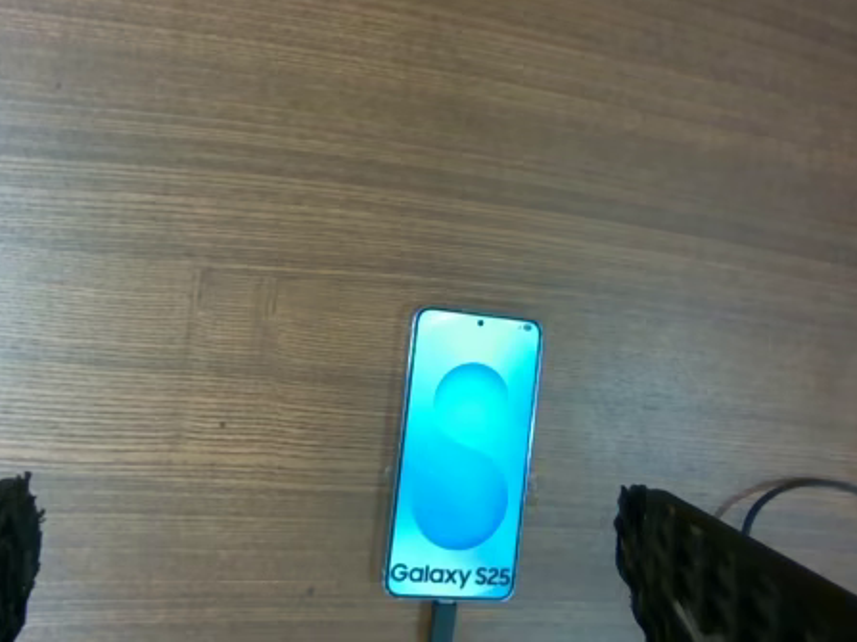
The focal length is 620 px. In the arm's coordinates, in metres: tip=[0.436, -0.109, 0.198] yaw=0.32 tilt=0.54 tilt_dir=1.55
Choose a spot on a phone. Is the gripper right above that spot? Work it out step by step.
Phone: at (478, 351)
Where the gripper would land: (251, 387)
Gap right in the picture: about 0.113 m
Gap up in the picture: about 0.018 m
Picture right, in the arm's axes = (cos(yaw), sin(yaw)) = (cos(0.32), sin(0.32)) = (0.949, 0.315)
Picture up, in the arm's axes = (-sin(yaw), cos(yaw)) = (-0.315, 0.949)
Move = gap right * picture right + gap up * picture up = 0.113 * (0.949, 0.315) + 0.018 * (-0.315, 0.949) = (0.102, 0.053) m
Goal = tip + move = (0.436, -0.109) + (0.102, 0.053) = (0.538, -0.056) m
Length of the move = sqrt(0.102^2 + 0.053^2) = 0.115 m
Lined up (within 0.02 m)? 0.115 >= 0.02, so no
